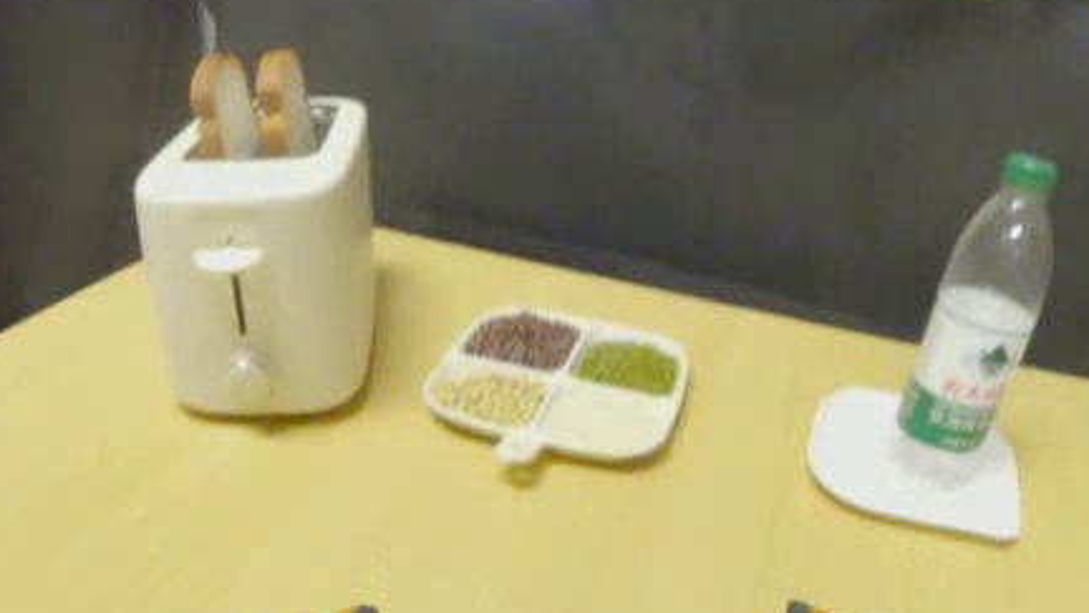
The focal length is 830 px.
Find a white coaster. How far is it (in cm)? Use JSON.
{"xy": [933, 488], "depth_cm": 47.1}
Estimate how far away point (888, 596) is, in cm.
38.8
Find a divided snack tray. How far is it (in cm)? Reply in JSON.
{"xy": [520, 387], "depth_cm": 51.7}
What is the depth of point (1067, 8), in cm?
57.5
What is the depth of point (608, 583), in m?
0.39
